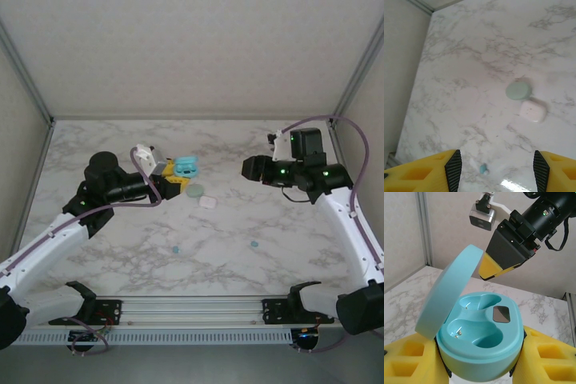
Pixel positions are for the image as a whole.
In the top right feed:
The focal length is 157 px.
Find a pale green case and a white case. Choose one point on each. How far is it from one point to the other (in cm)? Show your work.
Pale green case: at (519, 90), depth ≈ 36.7 cm
White case: at (532, 111), depth ≈ 33.9 cm
Offset across the image ≈ 5.2 cm
Depth offset = 36.7 - 33.9 = 2.8 cm
Distance = √(offset across the image² + depth offset²) = √(5.2² + 2.8²) = 5.9 cm
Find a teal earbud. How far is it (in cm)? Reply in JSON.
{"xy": [483, 169], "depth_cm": 39.7}
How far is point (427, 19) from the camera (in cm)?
80.7
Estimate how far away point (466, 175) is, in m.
0.44
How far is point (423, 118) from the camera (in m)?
0.62
